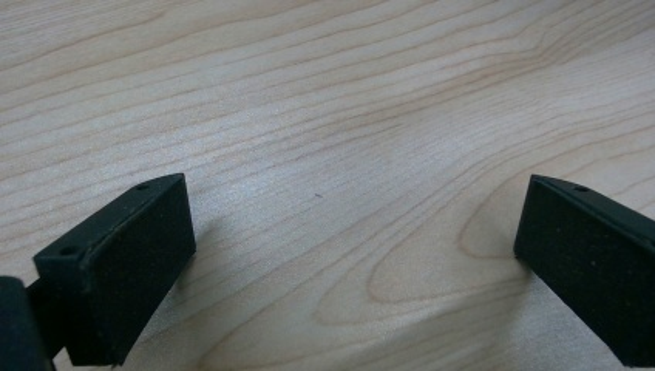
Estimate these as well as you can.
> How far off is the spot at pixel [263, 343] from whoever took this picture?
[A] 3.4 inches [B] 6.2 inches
A
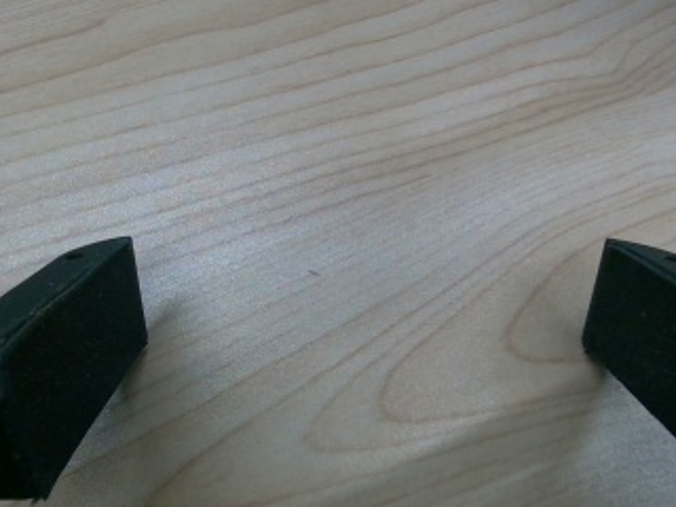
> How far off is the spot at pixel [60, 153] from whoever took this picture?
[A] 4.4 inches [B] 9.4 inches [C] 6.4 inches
A
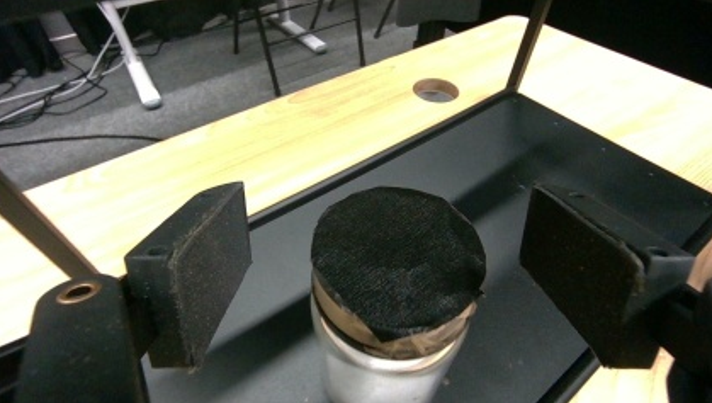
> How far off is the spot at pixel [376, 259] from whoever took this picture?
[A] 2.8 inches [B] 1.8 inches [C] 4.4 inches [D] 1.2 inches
C
